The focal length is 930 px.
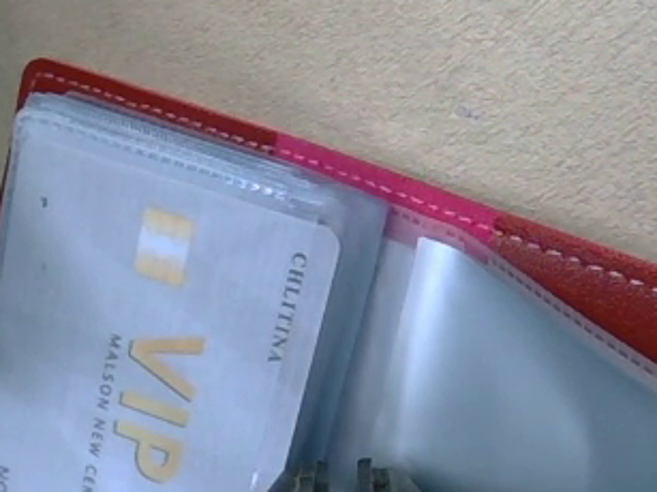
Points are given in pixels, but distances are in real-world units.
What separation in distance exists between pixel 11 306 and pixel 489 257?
7.9 centimetres

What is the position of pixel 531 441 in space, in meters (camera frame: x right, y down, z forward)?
(0.029, 0.028, 0.130)

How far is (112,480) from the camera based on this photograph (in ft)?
0.51

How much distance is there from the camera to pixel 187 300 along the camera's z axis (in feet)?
0.47

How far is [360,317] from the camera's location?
14.6 cm

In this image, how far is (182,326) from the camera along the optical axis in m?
0.15

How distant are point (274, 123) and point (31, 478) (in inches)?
2.94

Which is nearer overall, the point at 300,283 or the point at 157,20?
the point at 300,283

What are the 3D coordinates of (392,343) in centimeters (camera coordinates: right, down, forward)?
(1.0, 1.5, 14.3)

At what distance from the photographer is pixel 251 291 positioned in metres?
0.14

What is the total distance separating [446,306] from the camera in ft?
0.45

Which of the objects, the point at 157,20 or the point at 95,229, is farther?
the point at 157,20

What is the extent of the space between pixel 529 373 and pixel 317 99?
58 mm

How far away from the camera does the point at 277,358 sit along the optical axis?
14.0 centimetres

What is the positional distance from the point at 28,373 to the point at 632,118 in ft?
0.34

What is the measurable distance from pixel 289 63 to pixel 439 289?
4.9 cm

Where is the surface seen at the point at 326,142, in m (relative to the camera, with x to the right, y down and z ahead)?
(0.000, -0.017, 0.156)

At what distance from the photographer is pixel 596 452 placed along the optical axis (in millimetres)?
125

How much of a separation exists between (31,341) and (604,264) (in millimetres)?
93

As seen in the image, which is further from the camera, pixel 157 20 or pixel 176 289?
pixel 157 20

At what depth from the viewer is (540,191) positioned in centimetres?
13.7
